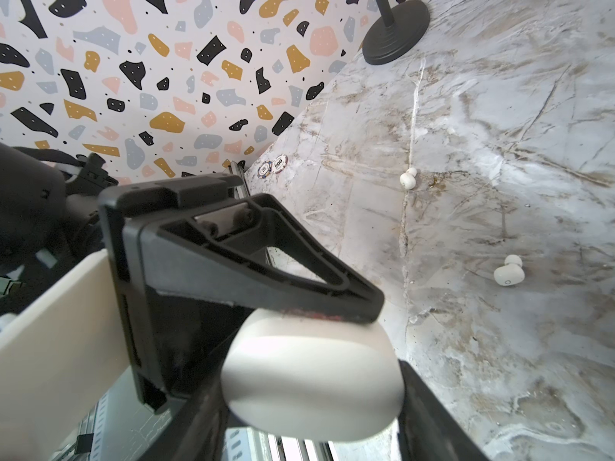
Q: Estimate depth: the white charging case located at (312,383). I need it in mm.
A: approximately 80 millimetres
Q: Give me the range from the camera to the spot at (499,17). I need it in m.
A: approximately 0.332 metres
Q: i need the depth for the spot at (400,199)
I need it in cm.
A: approximately 32.2 centimetres
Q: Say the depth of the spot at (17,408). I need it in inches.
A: approximately 2.7 inches
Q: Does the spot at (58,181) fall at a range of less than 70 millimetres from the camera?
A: no
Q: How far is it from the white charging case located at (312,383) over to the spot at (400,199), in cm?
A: approximately 28.0 centimetres
